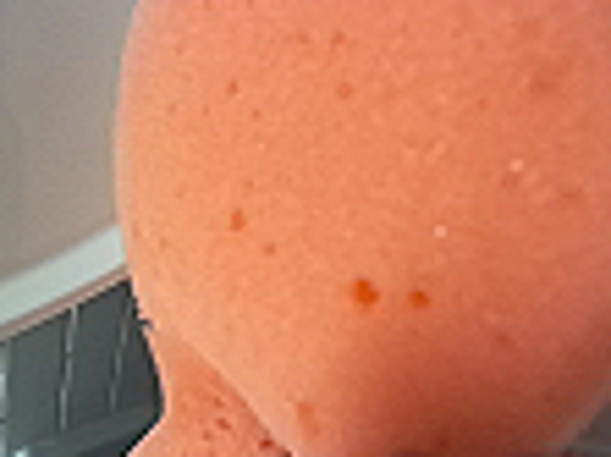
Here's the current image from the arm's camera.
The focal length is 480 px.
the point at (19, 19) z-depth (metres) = 0.144
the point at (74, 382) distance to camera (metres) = 0.634
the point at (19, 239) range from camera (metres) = 0.161
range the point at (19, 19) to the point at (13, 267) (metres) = 0.083
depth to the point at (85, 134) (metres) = 0.163
